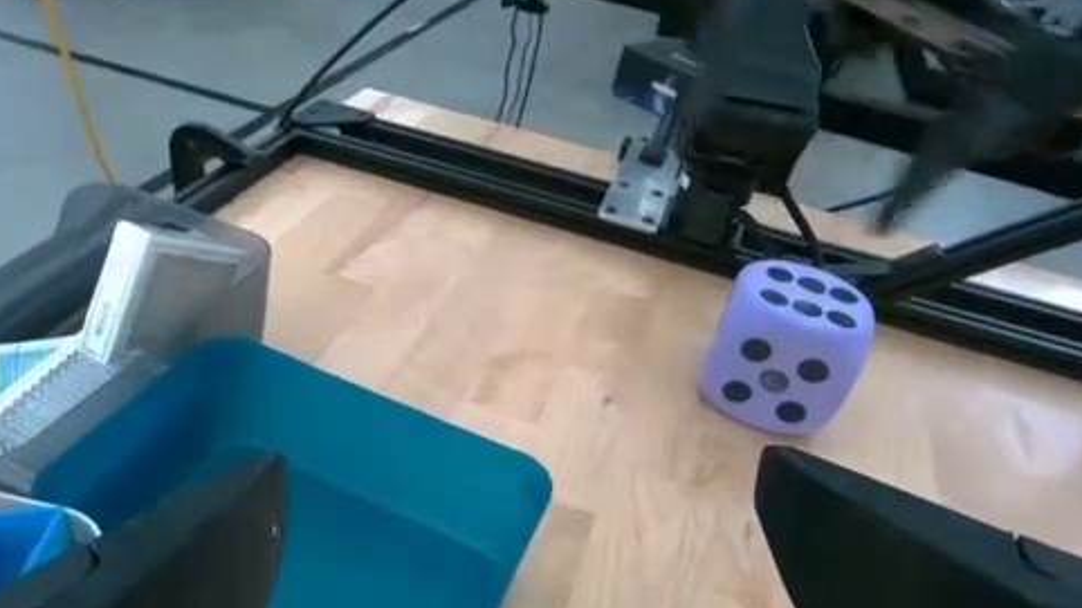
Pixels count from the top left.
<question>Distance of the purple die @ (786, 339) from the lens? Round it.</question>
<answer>approximately 41 cm</answer>
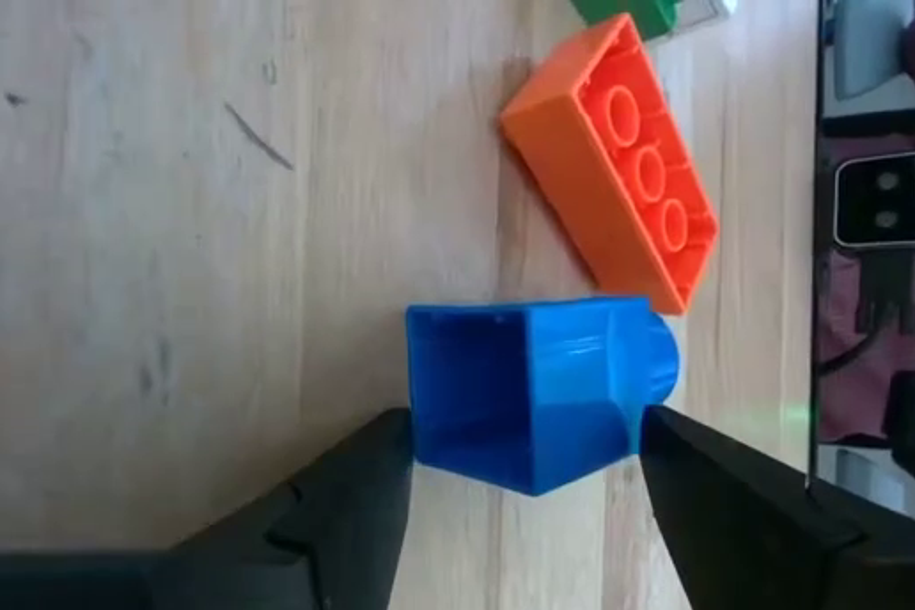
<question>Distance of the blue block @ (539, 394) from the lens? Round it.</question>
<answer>approximately 9 cm</answer>
